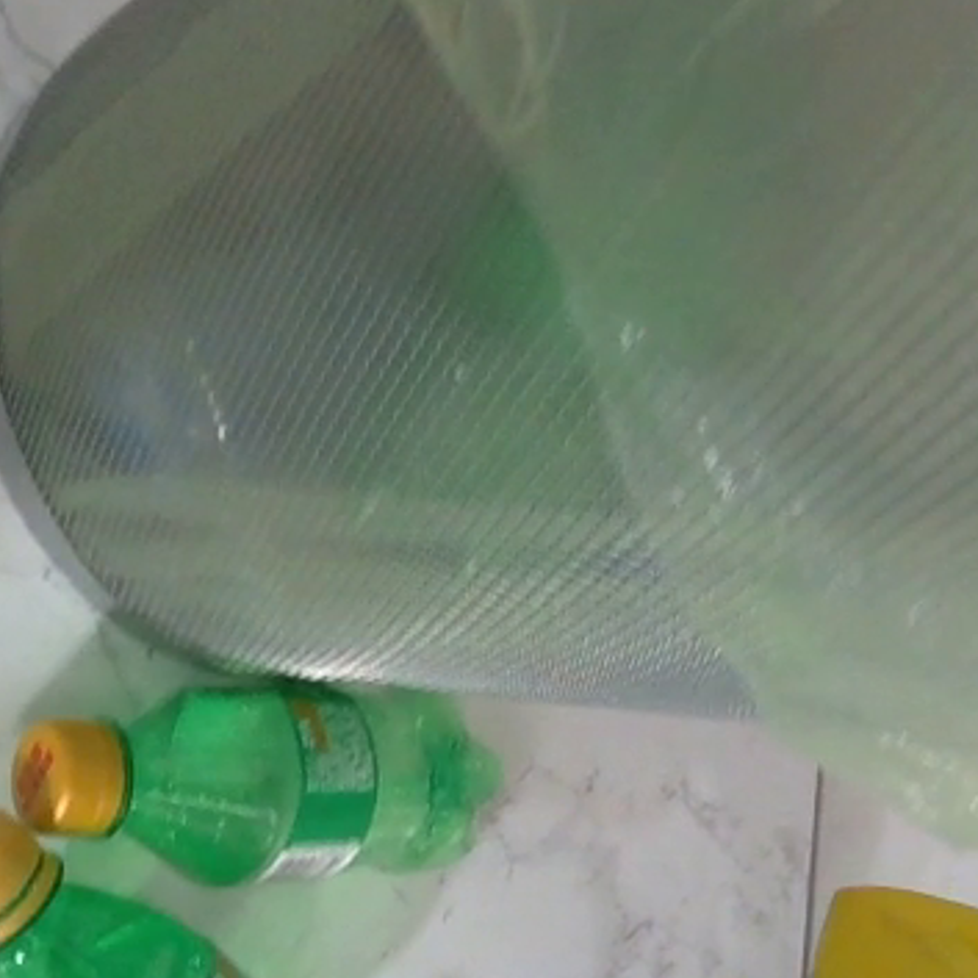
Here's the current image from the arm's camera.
Relative to the yellow cap at (67, 757), is steering to the right a move away from or toward it?

Away from

Because of the yellow cap at (67, 757), which side of the frame is the safe lane, right or left?

Right

